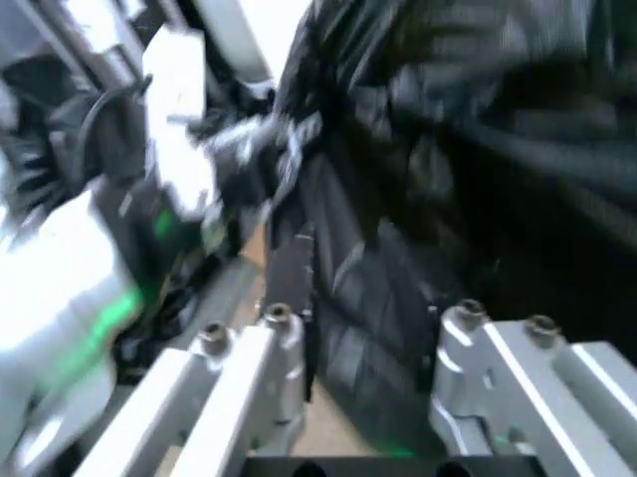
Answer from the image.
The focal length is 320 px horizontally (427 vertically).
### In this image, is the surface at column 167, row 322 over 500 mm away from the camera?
yes

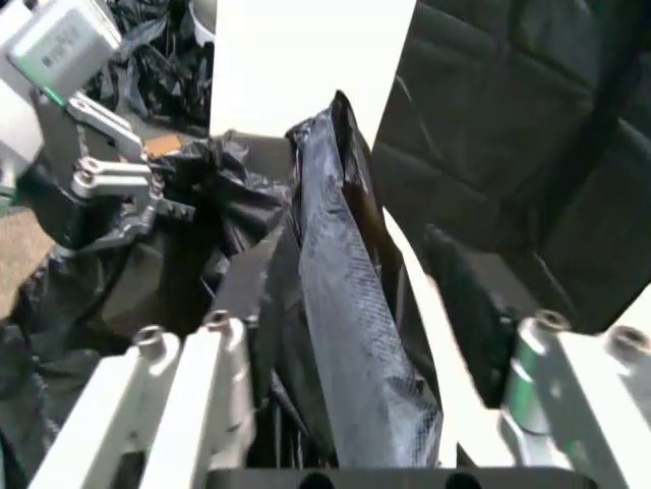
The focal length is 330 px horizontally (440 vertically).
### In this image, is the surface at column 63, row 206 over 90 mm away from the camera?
yes

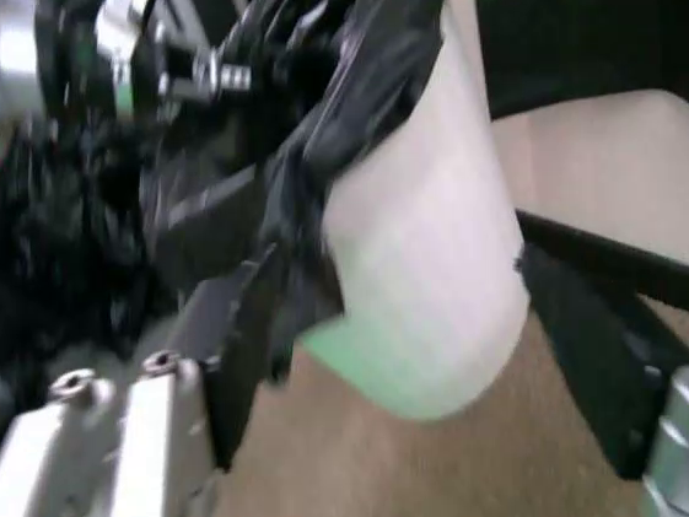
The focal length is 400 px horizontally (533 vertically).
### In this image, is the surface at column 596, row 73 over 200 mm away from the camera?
yes

